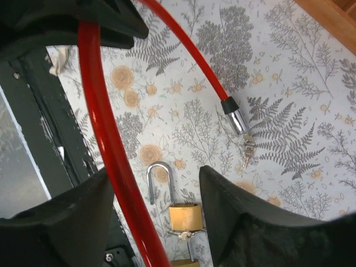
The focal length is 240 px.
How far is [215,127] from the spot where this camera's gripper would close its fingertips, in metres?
0.28

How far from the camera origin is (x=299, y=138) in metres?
0.40

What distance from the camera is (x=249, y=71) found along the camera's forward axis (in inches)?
15.50

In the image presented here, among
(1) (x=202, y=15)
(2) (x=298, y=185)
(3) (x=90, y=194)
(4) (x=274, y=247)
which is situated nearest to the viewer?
(4) (x=274, y=247)

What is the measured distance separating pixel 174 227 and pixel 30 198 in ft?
1.00

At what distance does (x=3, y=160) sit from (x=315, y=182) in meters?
0.59

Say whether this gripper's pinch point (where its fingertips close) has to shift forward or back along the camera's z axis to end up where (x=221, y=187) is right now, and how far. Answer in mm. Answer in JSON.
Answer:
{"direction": "back", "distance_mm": 48}

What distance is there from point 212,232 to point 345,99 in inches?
14.85

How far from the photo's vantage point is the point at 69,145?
0.45 meters

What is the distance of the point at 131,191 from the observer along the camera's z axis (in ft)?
0.39

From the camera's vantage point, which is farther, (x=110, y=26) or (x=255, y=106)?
(x=255, y=106)

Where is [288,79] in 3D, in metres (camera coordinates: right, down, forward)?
(0.172, -0.085, 0.390)

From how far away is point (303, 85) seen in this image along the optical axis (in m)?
0.39

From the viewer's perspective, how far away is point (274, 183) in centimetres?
41.8

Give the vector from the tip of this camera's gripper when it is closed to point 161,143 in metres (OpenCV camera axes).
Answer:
(-0.017, -0.002, 0.280)

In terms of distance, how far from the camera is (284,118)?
0.40 metres

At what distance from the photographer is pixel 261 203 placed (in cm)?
8.5

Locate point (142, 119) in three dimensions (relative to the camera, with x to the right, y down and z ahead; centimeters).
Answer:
(-6.3, -2.5, 42.5)

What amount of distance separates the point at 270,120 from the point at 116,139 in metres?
0.34

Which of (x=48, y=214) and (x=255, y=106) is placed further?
(x=255, y=106)

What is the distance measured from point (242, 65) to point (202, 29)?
8.7 centimetres

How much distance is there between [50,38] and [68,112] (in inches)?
13.30

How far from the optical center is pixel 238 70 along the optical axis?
395 mm

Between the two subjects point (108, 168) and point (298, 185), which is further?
point (298, 185)

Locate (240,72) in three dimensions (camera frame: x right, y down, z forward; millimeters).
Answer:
(100, -98, 395)

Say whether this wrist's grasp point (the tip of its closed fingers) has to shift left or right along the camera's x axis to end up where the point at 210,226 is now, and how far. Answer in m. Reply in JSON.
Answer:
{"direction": "right", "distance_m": 0.028}

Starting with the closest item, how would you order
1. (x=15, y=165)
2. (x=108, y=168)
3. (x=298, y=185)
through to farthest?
(x=108, y=168) < (x=298, y=185) < (x=15, y=165)
